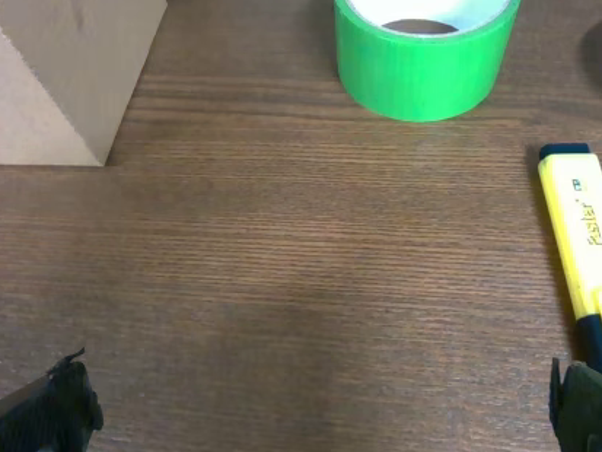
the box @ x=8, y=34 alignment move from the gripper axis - left by 0.12 metres and up by 0.06 metres
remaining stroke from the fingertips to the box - 0.11 metres
